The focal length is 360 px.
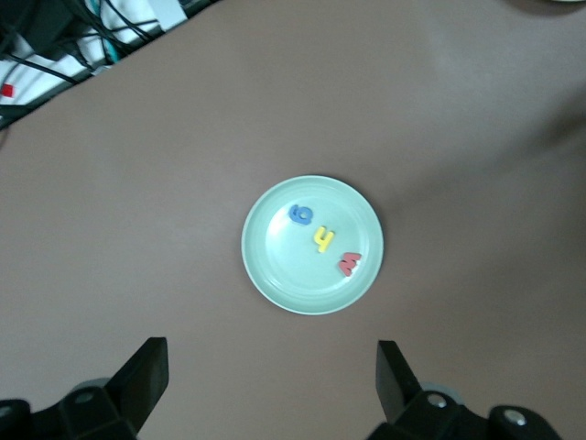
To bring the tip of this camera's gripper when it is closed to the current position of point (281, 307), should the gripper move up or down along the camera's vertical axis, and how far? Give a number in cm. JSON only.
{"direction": "down", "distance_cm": 6.5}

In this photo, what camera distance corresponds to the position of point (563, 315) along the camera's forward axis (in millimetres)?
516

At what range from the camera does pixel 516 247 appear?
20.07 inches

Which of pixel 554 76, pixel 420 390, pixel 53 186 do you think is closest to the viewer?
pixel 420 390

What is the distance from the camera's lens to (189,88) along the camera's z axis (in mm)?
516

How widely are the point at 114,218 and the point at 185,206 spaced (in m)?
0.114

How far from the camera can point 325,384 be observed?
54.9cm

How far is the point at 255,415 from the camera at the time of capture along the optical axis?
561 millimetres

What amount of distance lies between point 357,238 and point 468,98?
250 mm

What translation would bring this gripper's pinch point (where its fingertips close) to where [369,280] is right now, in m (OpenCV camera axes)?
(0.115, 0.019, 0.339)

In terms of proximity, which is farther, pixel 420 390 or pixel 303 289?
pixel 303 289

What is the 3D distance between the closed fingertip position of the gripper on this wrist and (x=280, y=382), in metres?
0.431

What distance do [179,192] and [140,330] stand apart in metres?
0.228

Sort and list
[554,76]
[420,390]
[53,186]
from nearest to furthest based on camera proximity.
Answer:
[420,390]
[554,76]
[53,186]

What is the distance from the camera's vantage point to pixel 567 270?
50.9 cm

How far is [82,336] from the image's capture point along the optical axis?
56.5 cm

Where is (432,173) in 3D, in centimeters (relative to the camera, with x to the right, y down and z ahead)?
(19.6, -7.2, 50.7)

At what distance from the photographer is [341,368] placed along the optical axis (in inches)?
21.45

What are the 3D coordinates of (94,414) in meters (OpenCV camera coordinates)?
(-0.055, 0.052, 0.096)

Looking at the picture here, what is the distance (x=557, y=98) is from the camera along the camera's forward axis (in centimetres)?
48.7

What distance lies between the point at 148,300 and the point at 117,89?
12.68 inches

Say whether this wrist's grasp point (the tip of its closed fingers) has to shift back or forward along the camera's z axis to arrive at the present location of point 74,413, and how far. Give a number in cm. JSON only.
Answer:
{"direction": "back", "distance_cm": 6.7}

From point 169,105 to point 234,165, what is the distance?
130 millimetres

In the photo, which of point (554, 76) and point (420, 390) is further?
point (554, 76)

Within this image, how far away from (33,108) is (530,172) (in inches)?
29.60

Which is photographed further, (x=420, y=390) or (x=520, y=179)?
(x=520, y=179)

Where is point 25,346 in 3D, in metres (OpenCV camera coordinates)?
(-0.440, 0.200, 0.573)
